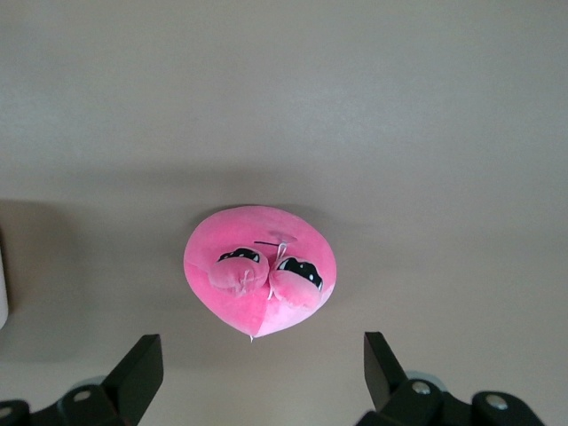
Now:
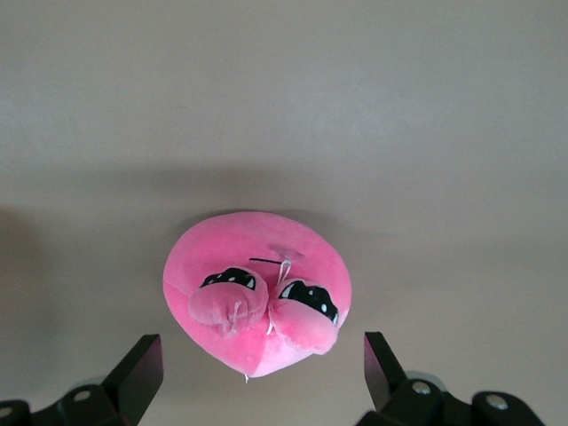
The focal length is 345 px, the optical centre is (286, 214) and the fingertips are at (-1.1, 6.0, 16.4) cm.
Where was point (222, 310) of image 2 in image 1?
[235, 276]
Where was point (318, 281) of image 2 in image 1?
[307, 259]
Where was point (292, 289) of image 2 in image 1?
[287, 263]
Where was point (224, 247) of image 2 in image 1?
[233, 233]
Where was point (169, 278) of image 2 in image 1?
[189, 258]
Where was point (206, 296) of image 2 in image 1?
[223, 267]
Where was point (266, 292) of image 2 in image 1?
[267, 265]
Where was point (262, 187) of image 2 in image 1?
[263, 186]
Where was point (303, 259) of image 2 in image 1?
[296, 242]
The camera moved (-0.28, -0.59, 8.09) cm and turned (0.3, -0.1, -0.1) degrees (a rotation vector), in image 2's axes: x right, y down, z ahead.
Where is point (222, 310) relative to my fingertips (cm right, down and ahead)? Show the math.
Match in image 1: (235, 276)
Lens distortion: small
Corrected for the turn = (235, 276) rotated by (-0.3, 0.1, 0.1) degrees = (235, 278)
Disparity in y = 278 - 310 = -32 px
Pixels from centre = 278 - 214 = 64 px
Depth = (focal length * move down - pixels from centre * move ahead) / disparity = (345 * (-0.59) - 64 * 8.09) / (-32) = (-203.55 - 517.76) / (-32) = -721.31 / (-32) = 22.5 cm
Right of the camera = (x - centre x) * depth / focal length = (222 - 286) * 22.5 / 345 = -4.2 cm
Down from the camera = (y - centre y) * depth / focal length = (310 - 214) * 22.5 / 345 = 6.3 cm
Offset = (right, down, depth) - fingertips = (-4.2, 6.3, 22.5) - (-1.1, 6.0, 16.4) = (-3.1, 0.3, 6.1) cm
Between the fingers? no
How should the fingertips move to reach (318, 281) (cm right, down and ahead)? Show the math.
Match in image 1: (307, 259)
Lens distortion: small
Corrected for the turn = (307, 259) rotated by (-0.3, 0.1, 0.1) degrees = (308, 261)
Disparity in y = 261 - 281 = -20 px
Pixels from centre = 261 - 214 = 47 px
Depth = (focal length * move down - pixels from centre * move ahead) / disparity = (345 * (-0.59) - 47 * 8.09) / (-20) = (-203.55 - 380.23) / (-20) = -583.78 / (-20) = 29.2 cm
Right of the camera = (x - centre x) * depth / focal length = (318 - 286) * 29.2 / 345 = 2.7 cm
Down from the camera = (y - centre y) * depth / focal length = (281 - 214) * 29.2 / 345 = 5.7 cm
Offset = (right, down, depth) - fingertips = (2.7, 5.7, 29.2) - (-1.1, 6.0, 16.4) = (3.8, -0.3, 12.8) cm
Between the fingers? no
